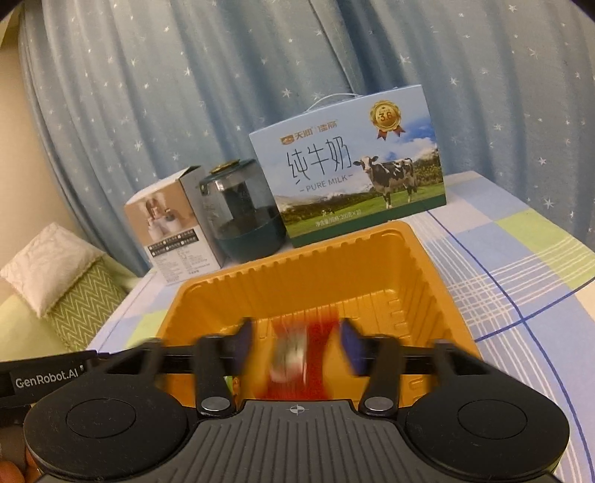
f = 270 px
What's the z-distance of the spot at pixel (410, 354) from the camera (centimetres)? approx. 8.6 cm
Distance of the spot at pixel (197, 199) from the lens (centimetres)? approx. 47.1 cm
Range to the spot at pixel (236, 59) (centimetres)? approx. 57.1 cm
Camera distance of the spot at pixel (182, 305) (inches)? approx. 11.9 in
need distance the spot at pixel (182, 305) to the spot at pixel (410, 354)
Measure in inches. approx. 10.9 in
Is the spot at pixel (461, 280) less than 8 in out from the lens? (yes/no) no
